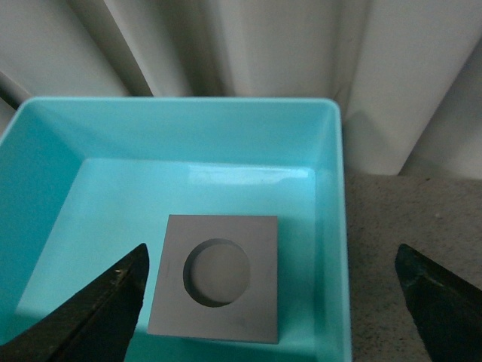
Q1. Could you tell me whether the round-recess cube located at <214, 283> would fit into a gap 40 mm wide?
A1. Nope

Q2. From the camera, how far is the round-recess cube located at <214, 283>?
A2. 227 mm

